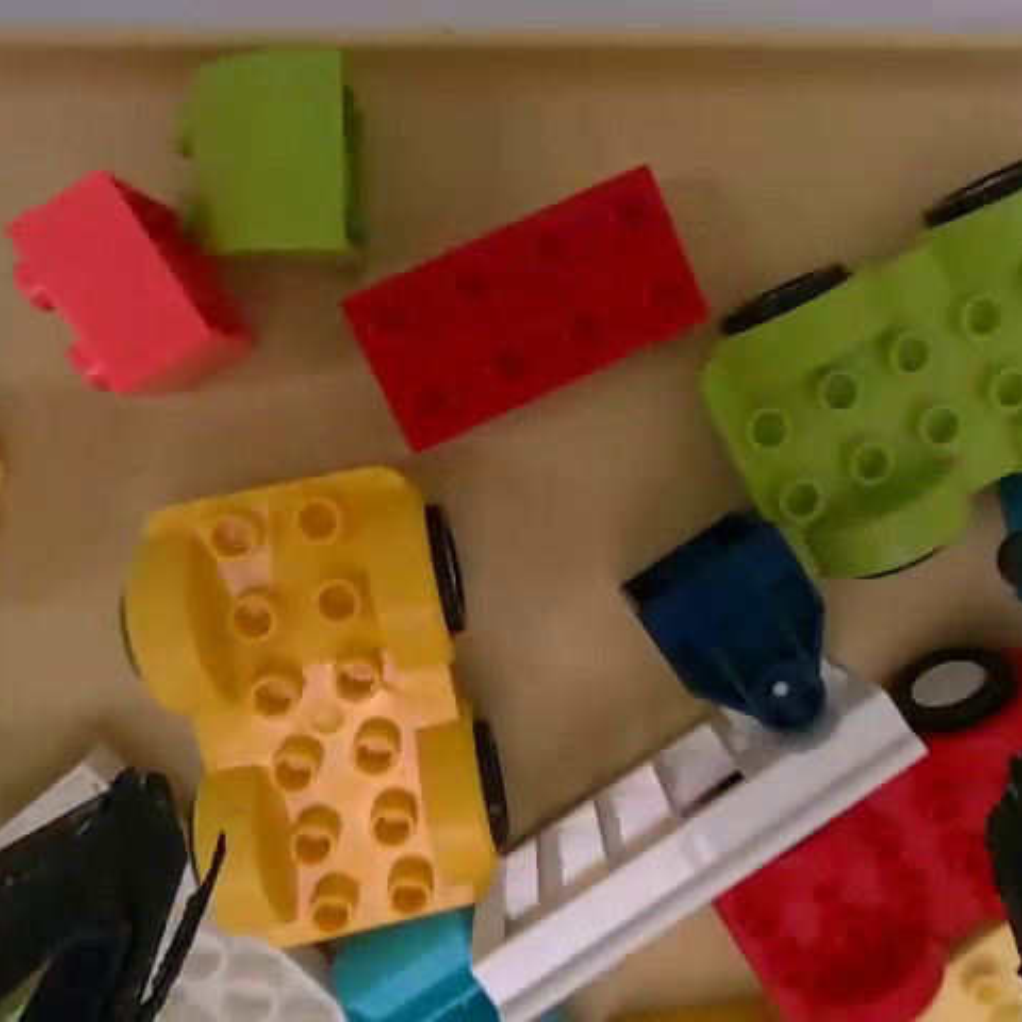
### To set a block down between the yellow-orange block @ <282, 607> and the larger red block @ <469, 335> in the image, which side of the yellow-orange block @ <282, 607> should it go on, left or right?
right

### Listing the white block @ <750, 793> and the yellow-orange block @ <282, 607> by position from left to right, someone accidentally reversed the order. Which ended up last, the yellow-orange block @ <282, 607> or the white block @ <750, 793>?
the yellow-orange block

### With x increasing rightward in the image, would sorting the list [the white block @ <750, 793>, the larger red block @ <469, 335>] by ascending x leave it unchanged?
no

